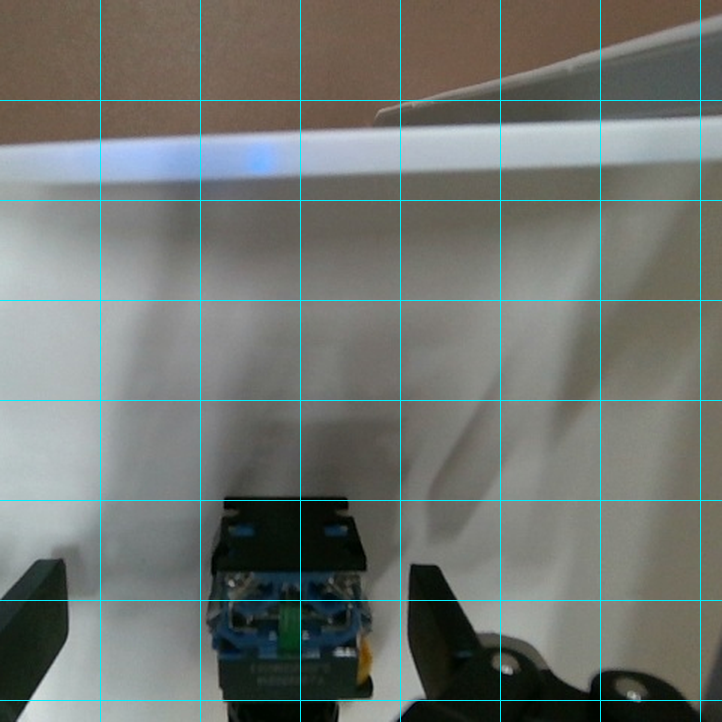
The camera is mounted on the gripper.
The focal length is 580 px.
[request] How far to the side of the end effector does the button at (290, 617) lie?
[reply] right: 1.3 centimetres
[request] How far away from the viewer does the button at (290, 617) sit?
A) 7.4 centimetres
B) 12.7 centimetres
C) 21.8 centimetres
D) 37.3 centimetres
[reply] B) 12.7 centimetres
